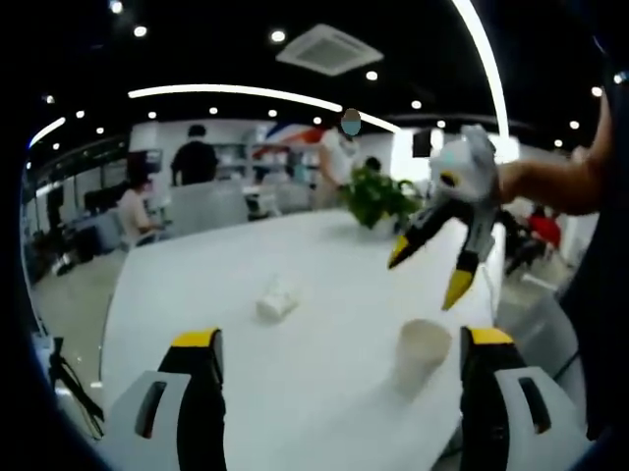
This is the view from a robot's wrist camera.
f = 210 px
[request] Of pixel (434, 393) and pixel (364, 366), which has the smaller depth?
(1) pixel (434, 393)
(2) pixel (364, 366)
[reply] 1
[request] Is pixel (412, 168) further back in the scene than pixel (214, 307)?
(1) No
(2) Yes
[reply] 2
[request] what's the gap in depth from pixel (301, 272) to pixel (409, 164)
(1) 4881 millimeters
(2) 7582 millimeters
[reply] 1
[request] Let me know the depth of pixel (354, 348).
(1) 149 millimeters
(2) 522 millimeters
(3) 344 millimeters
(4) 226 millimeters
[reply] 3
